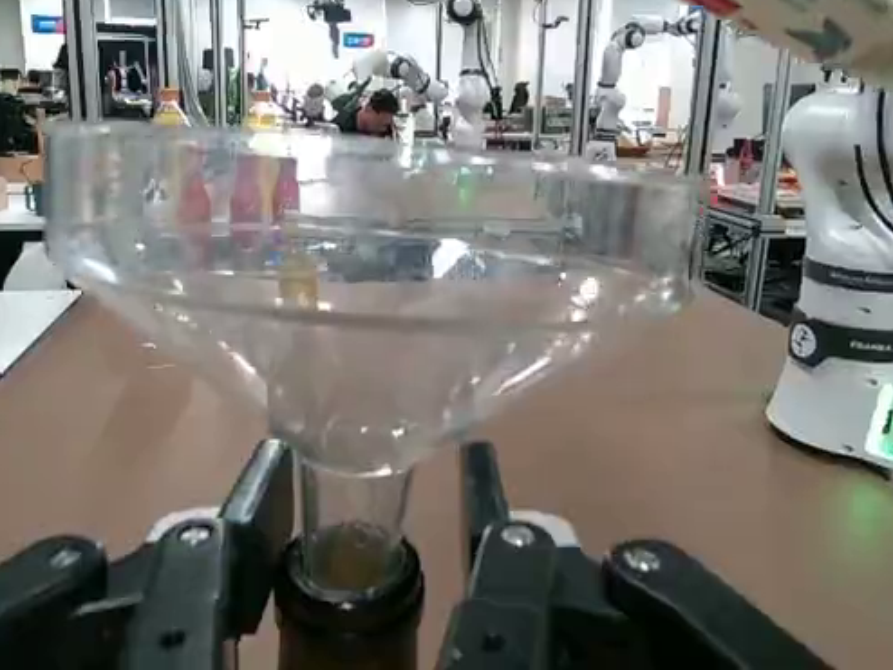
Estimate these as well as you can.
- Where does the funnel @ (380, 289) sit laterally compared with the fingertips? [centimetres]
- Right: 0.4 cm
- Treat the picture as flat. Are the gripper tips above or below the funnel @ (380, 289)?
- Below
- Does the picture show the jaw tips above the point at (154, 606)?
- Yes
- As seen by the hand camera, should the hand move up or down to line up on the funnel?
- Up
